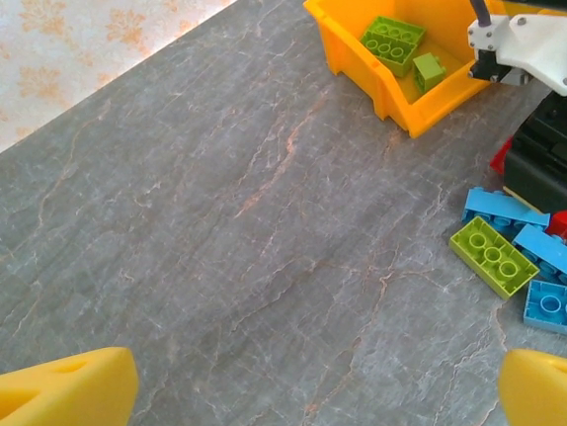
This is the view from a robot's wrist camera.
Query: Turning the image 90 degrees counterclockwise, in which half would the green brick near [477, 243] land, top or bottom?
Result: top
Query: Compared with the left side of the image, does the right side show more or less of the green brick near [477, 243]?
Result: more
